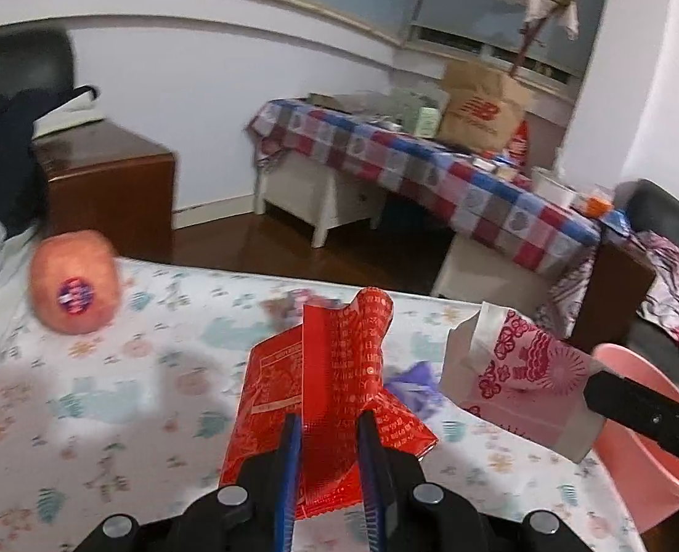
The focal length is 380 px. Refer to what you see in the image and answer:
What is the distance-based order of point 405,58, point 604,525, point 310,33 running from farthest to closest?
point 405,58
point 310,33
point 604,525

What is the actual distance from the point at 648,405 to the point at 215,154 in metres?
1.53

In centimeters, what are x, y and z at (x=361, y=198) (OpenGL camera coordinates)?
(9.7, 33.6, -162.1)

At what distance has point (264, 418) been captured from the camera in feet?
0.42

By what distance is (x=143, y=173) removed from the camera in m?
0.43

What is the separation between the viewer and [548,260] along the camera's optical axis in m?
0.98

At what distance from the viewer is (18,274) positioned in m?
0.41

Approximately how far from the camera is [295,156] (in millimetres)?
1476

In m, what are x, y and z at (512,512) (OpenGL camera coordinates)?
(0.122, -0.158, -0.204)

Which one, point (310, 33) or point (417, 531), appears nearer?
point (417, 531)

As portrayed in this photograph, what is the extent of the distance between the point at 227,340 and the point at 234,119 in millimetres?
1324

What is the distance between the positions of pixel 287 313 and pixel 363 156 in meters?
1.06

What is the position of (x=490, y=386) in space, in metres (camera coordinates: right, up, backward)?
(0.072, -0.050, -0.163)

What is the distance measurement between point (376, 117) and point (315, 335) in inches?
56.71

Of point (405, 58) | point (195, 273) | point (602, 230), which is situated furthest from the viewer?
point (405, 58)

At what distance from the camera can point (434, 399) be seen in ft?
0.85

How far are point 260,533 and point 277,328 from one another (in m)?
0.25

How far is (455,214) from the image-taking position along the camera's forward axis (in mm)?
1110

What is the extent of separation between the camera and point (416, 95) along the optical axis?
1350mm

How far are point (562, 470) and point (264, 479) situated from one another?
28.0 centimetres

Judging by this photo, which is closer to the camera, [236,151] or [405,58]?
[236,151]

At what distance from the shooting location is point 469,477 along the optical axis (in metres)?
0.23

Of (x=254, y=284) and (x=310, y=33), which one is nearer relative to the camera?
(x=254, y=284)
